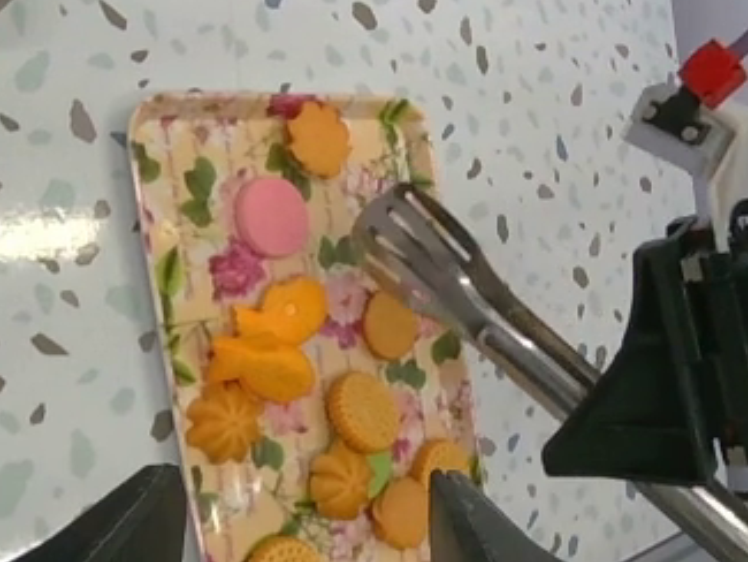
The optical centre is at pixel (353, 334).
(1) Along the camera's axes (x right, y down, z forward), how many mm is the large round orange cookie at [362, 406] from the gripper's fingertips in x, in y, and in z? Make each value positive if it lies on that axis's positive side of the fingertips.
Solution: (13, 16, 353)
